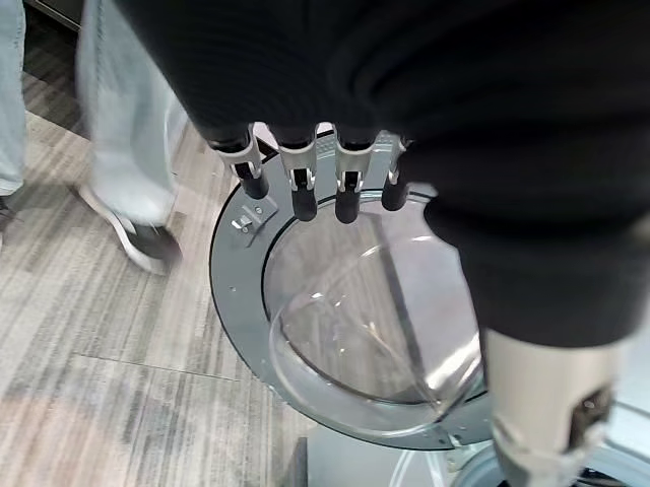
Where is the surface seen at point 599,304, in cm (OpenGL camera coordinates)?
(5.6, -0.9, -6.7)

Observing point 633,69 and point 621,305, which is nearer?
point 633,69

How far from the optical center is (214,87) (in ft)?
0.203

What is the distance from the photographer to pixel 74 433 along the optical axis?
0.439m

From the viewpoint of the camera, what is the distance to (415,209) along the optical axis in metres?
0.311

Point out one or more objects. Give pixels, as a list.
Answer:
- door (355,325)

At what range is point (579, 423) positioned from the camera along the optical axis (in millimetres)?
87

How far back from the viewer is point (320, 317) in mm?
374

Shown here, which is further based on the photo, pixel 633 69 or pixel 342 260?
pixel 342 260

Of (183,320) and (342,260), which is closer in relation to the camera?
(342,260)

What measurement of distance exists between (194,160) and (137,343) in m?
0.599

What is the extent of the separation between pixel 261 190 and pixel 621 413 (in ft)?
1.450

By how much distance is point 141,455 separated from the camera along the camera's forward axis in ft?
1.568

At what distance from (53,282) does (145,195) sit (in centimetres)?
20.6

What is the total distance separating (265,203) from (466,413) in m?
0.356

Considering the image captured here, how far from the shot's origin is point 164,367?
1.860ft

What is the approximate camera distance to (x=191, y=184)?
2.928 feet

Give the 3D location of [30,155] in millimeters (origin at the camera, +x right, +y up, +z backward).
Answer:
(-595, 213, -629)
